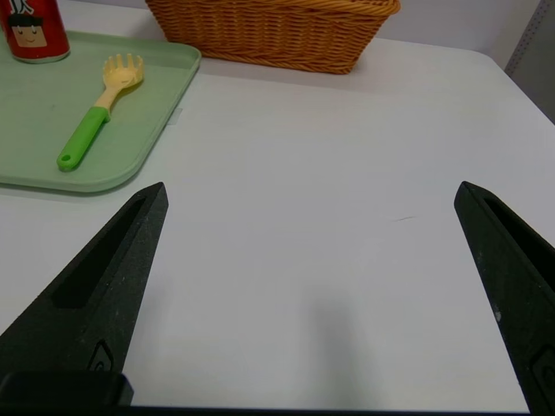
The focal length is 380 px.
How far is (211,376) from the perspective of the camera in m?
0.175

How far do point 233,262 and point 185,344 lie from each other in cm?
5.8

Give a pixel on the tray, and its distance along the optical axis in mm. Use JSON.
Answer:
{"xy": [20, 156], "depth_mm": 277}

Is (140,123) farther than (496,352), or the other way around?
(140,123)

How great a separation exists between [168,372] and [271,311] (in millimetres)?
60

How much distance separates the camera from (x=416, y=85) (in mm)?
453

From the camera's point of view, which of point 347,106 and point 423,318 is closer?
point 423,318

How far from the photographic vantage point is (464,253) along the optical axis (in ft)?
0.823

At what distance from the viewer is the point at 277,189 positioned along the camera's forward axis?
0.281 m

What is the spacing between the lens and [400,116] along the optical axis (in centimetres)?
38.9

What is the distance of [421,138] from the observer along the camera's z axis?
35.9 centimetres

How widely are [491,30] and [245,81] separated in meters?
0.408

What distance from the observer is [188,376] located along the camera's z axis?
174 mm

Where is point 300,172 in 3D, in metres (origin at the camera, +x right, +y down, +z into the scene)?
(0.019, -0.028, 0.300)

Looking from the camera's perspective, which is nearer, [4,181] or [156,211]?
[156,211]

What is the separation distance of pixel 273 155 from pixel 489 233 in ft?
0.750

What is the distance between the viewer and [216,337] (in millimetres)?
190

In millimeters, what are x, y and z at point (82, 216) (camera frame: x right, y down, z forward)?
(-126, 6, 241)
